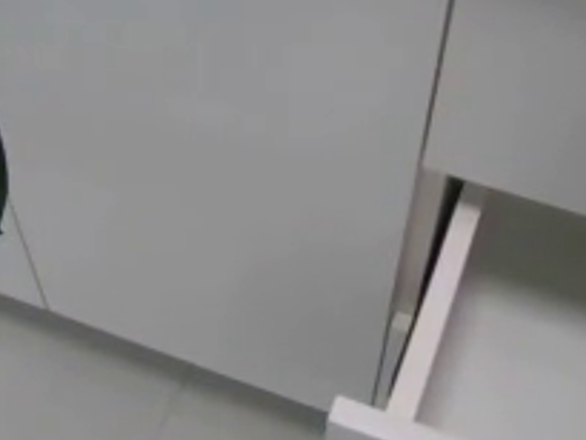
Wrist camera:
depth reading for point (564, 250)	0.81 m
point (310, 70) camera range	0.61 m
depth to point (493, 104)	0.58 m
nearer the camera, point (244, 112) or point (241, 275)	point (244, 112)
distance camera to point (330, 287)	0.79 m
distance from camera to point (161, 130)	0.71 m
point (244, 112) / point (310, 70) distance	0.07 m
